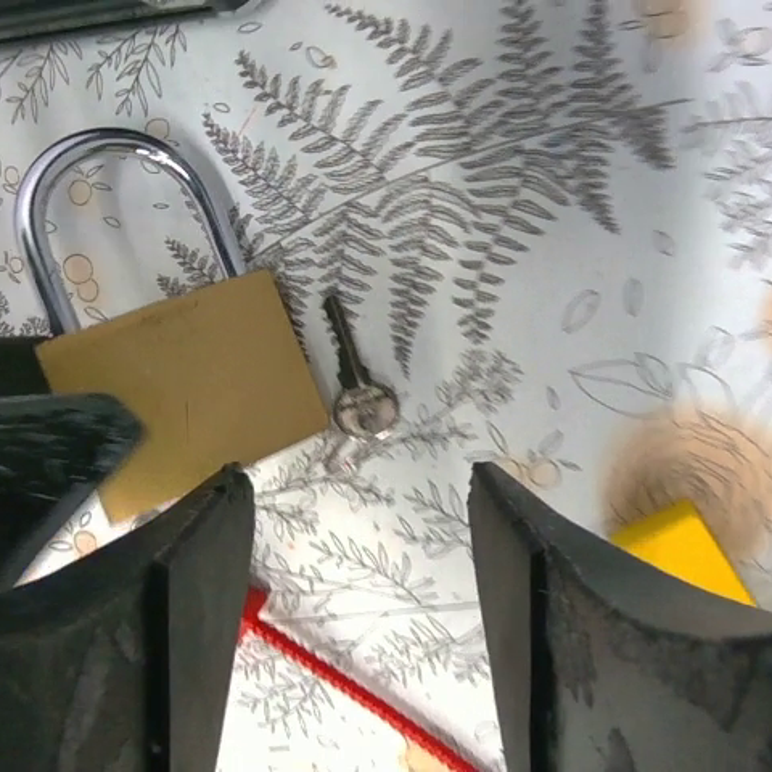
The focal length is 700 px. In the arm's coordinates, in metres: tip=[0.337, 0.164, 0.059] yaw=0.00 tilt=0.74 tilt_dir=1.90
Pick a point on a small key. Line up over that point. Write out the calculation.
Small key: at (354, 378)
Where the gripper would land: (418, 423)
Error right in the picture ≈ -0.019 m
Error up in the picture ≈ 0.013 m
Picture right, in the arm's axes = (cos(yaw), sin(yaw)) = (cos(0.00), sin(0.00)) = (1.000, 0.000)
Picture up, in the arm's axes = (-sin(yaw), cos(yaw)) = (0.000, 1.000)
Move = error right × picture right + error up × picture up = -0.019 × (1.000, 0.000) + 0.013 × (0.000, 1.000) = (-0.019, 0.013) m
New position = tip + move = (0.337, 0.164) + (-0.019, 0.013) = (0.318, 0.177) m
Length of the move = √((-0.019)² + 0.013²) = 0.023 m
Lined up already (within 0.02 m)? 0.023 ≥ 0.02, so no
